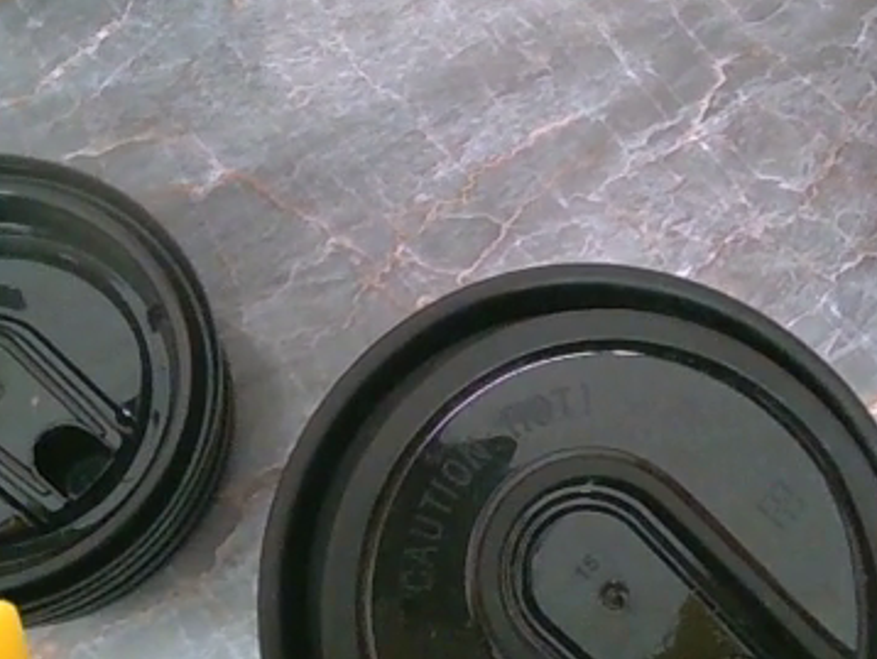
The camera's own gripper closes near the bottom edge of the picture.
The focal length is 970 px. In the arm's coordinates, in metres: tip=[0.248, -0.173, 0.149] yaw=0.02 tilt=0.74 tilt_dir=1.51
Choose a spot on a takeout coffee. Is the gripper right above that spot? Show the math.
Takeout coffee: pixel (601, 574)
Spot straight below the gripper: (443, 636)
Offset right in the picture ≈ 0.019 m
Offset up in the picture ≈ 0.007 m
Picture right, in the arm's axes = (cos(yaw), sin(yaw)) = (cos(0.02), sin(0.02)) = (1.000, 0.020)
Picture up, in the arm's axes = (-sin(yaw), cos(yaw)) = (-0.020, 1.000)
Move = offset right × picture right + offset up × picture up = 0.019 × (1.000, 0.020) + 0.007 × (-0.020, 1.000) = (0.019, 0.007) m
New position = tip + move = (0.248, -0.173) + (0.019, 0.007) = (0.267, -0.166) m
Length of the move = √(0.019² + 0.007²) = 0.02025 m
Lined up (within 0.02 m)? 0.02025 ≥ 0.02, so no
